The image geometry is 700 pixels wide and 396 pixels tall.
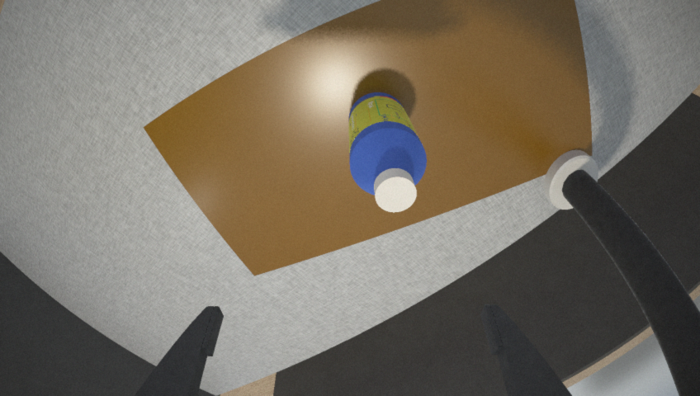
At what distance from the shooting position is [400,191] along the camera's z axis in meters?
0.233

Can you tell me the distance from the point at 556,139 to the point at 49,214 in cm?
84.0

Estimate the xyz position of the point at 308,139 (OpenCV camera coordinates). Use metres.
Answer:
(-0.048, -0.068, 0.378)

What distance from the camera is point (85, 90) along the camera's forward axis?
0.325m

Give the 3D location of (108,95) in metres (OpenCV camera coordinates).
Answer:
(-0.310, -0.132, 0.333)

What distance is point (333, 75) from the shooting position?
33.7cm

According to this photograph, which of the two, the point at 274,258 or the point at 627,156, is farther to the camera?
the point at 627,156

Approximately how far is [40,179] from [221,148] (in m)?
0.379

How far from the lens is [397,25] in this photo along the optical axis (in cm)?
30.7

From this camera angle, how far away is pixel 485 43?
314mm

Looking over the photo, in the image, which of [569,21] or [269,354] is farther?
[269,354]

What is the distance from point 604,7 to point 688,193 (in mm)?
452

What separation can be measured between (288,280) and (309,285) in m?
0.035

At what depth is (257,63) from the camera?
0.327 meters

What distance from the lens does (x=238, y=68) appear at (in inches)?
12.95

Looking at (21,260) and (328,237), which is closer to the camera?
(328,237)

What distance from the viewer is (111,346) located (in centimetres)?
64.9
